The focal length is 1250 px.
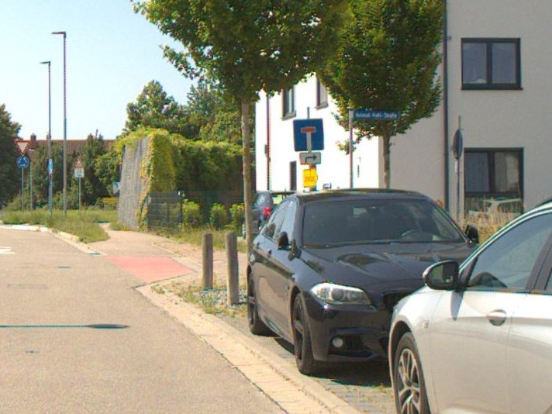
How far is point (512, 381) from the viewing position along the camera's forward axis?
20.3 ft

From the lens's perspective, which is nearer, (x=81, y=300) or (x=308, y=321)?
(x=308, y=321)

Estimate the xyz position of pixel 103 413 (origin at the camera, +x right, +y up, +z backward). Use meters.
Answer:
(-1.20, -1.38, -8.68)

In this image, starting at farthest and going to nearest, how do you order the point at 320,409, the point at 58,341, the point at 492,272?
the point at 58,341 → the point at 320,409 → the point at 492,272

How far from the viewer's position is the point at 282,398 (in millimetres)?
9340

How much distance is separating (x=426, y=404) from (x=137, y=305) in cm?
994

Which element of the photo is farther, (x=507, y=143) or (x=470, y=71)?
(x=470, y=71)

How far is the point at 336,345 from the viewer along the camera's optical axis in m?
10.2

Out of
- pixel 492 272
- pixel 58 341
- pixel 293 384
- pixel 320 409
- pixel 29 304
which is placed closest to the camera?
pixel 492 272

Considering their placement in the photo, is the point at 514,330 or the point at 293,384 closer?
the point at 514,330

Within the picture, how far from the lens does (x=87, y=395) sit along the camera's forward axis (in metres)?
9.43

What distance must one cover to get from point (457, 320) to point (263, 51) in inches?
426

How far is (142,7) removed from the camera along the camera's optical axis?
17208 mm

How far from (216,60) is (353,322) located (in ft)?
28.2

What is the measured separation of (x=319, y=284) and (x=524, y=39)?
2641 cm

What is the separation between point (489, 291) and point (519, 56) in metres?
29.5

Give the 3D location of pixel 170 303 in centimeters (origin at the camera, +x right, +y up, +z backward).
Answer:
(-148, -129, -1764)

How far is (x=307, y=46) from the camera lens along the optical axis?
17.8 metres

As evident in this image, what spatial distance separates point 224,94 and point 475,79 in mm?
18498

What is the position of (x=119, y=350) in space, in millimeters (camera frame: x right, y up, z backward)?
(-1504, -1322, -11969)

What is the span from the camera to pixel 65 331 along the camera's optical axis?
13.5m

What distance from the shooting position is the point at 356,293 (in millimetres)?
10070

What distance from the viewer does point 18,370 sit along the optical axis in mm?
10446
